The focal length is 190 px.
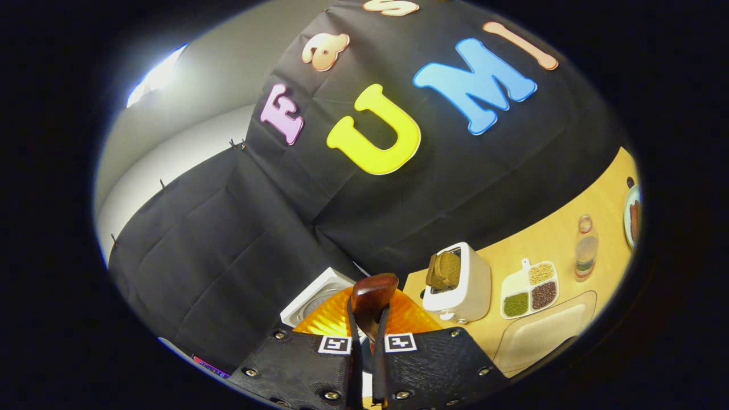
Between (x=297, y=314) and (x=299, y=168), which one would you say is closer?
(x=297, y=314)

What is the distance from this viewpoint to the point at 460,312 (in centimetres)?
31.7

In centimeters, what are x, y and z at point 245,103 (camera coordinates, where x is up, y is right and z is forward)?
(163.2, -165.8, 171.1)

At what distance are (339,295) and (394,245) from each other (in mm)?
722

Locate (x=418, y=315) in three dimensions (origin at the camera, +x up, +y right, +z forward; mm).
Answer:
(-74, 32, 90)

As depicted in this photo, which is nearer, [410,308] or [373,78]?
[410,308]

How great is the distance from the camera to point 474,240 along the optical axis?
2.051 ft

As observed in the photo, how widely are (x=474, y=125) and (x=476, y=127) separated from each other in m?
0.012

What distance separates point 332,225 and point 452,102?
2.541ft

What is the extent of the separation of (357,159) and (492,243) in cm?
65.0

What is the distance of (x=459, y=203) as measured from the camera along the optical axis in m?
0.579

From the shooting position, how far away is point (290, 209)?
88.3 centimetres

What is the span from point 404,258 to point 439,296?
0.468m

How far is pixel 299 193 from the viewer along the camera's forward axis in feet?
2.821

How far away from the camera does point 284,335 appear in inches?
2.41

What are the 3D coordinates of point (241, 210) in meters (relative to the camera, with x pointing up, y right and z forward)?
(-0.016, -0.774, 0.959)

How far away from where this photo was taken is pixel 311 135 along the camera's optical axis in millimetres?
694

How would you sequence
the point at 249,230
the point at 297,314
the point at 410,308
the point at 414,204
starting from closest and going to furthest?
the point at 410,308 < the point at 297,314 < the point at 414,204 < the point at 249,230

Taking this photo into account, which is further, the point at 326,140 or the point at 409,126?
the point at 326,140

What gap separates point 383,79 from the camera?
1.496ft

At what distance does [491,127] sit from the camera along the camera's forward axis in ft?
1.319

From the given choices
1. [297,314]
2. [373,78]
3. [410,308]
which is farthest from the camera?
[373,78]

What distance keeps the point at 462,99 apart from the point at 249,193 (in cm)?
112.0
